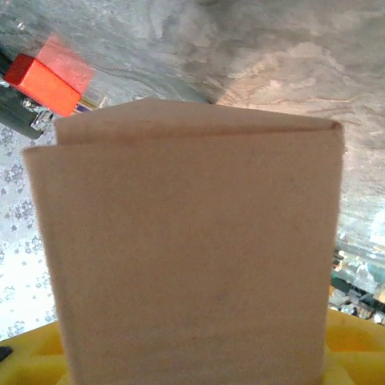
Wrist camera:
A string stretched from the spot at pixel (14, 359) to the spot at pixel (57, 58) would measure 0.250 m.
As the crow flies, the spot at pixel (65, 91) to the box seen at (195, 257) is 0.322 m.
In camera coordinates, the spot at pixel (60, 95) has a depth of 0.320 m.
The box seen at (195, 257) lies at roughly 0.050 m from the camera.
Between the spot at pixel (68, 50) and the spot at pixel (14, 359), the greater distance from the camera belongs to the spot at pixel (68, 50).
